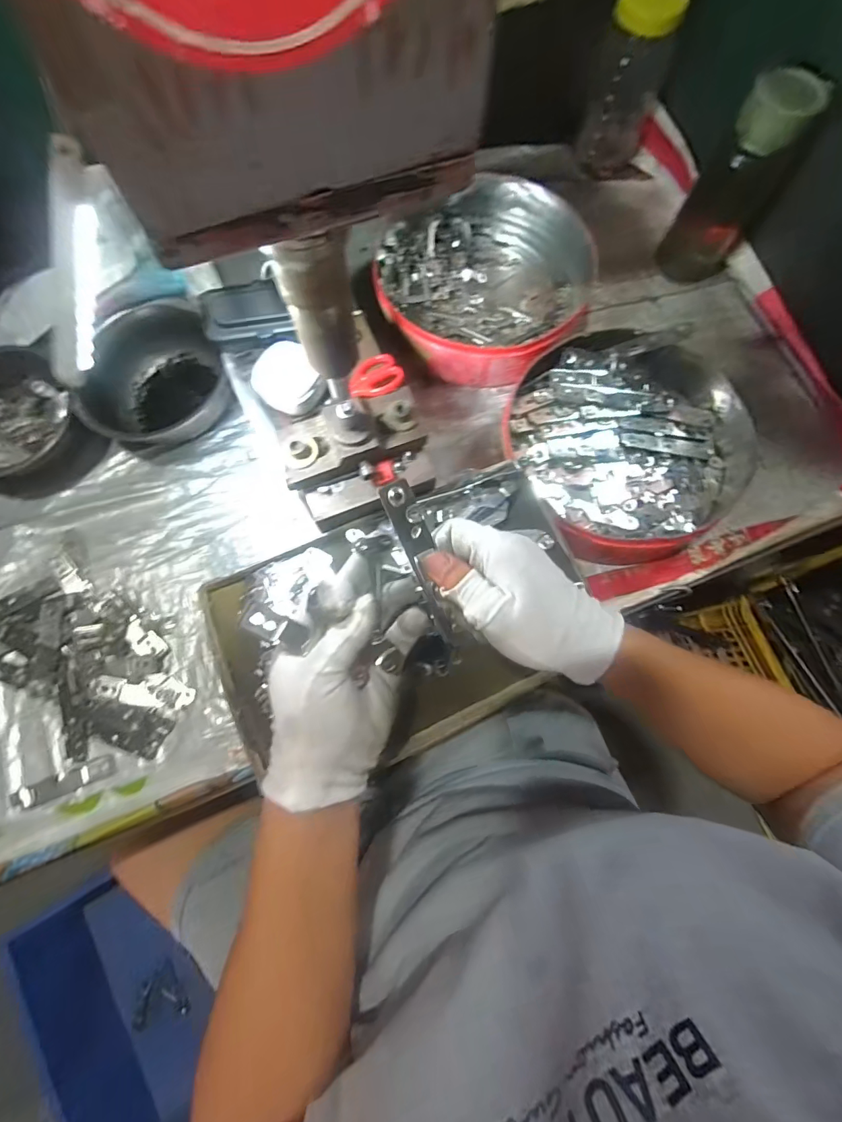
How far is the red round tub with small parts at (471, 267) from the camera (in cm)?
53.0
